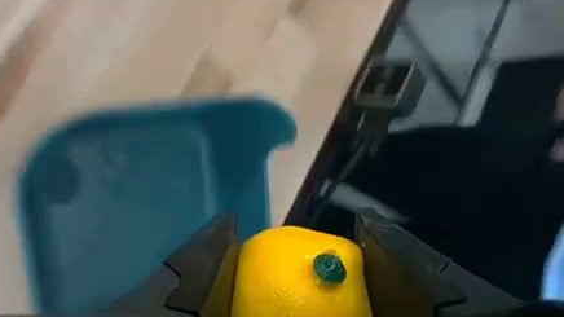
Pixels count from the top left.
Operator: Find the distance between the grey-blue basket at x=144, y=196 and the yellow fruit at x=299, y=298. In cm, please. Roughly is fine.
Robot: 20 centimeters
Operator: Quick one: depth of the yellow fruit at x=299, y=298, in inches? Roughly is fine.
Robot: 3 inches
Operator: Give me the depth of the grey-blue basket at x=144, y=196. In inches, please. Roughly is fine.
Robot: 10 inches
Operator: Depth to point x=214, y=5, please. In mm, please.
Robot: 283 millimeters
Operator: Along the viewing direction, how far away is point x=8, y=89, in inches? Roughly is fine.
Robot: 8 inches
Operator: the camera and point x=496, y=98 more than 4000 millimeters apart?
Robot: No
